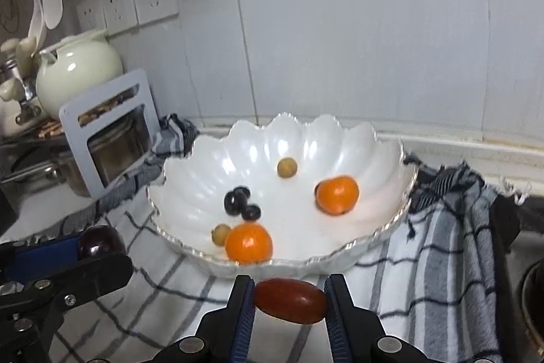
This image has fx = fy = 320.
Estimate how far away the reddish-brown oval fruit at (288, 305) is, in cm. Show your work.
True size ≈ 1.6 cm
Endpoints: (286, 320), (294, 279)
Apparent size = √((294 - 286)² + (320 - 279)²) = 42 px
Distance = focal length · true size / apparent size = 320 · 1.6 / 42 = 12.2 cm
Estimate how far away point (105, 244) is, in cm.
13.7
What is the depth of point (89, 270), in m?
0.116
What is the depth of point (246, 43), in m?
0.432
